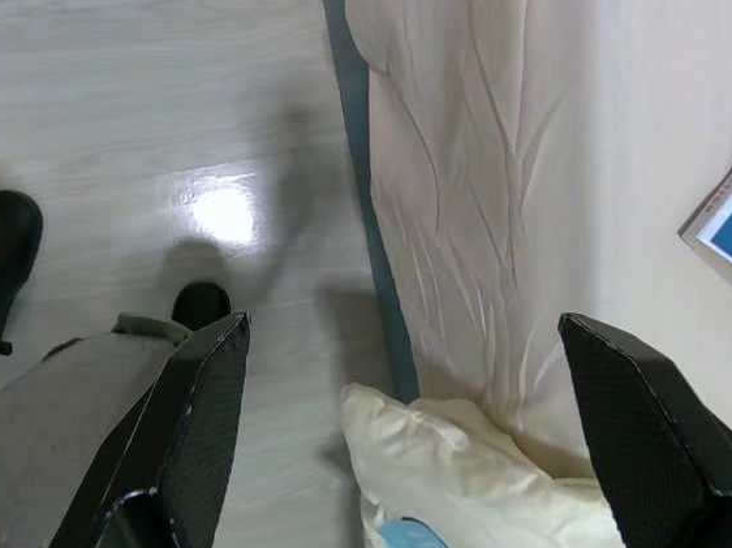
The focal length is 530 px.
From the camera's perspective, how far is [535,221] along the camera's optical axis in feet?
0.896

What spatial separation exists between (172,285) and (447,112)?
44.6 cm

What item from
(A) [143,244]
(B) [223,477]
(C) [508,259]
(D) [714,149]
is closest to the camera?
(B) [223,477]

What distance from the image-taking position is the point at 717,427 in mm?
74

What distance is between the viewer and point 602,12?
0.212m

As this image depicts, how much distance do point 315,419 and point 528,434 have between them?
441 mm

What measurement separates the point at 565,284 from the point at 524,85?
0.101 meters

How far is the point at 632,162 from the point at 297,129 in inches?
18.87

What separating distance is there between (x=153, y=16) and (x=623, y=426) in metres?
0.656

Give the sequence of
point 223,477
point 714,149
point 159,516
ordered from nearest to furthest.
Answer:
point 159,516, point 223,477, point 714,149

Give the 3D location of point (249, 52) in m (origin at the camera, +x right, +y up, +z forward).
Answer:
(-0.138, 0.263, 0.614)

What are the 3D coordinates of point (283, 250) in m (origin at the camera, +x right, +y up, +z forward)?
(-0.105, 0.031, 0.667)

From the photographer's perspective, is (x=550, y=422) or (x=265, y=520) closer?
(x=550, y=422)

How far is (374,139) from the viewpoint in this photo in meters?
0.449

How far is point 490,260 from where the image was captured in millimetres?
319

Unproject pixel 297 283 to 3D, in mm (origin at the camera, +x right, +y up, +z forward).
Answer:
(-88, -11, 679)

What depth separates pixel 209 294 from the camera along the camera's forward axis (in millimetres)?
631

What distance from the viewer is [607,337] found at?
96 mm

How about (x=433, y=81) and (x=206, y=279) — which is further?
(x=206, y=279)

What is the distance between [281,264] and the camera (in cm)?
67.0

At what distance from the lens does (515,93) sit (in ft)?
0.845

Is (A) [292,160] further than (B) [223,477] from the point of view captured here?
Yes

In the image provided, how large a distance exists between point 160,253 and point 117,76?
20.8 cm
